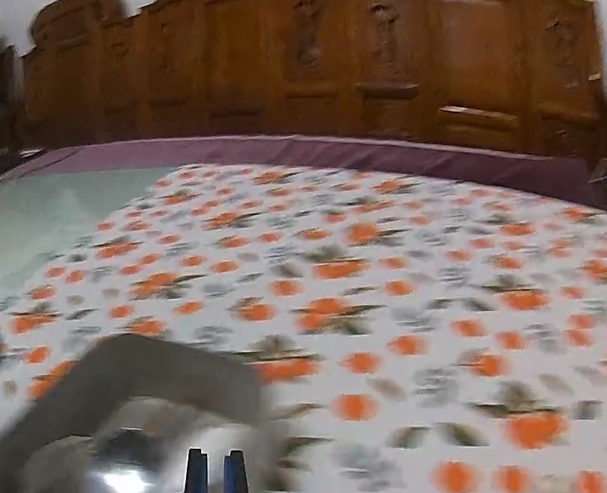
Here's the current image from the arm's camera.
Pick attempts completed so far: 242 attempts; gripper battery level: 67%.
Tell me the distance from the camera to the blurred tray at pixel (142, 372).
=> It's 267 mm away.
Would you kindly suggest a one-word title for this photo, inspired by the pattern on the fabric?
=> Floral
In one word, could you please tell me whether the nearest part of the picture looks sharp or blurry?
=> Blurry
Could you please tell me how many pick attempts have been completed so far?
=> So far, 242 pick attempts have been completed.
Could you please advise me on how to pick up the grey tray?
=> Grip it firmly by its rim and keep it level so that nothing inside slides out.
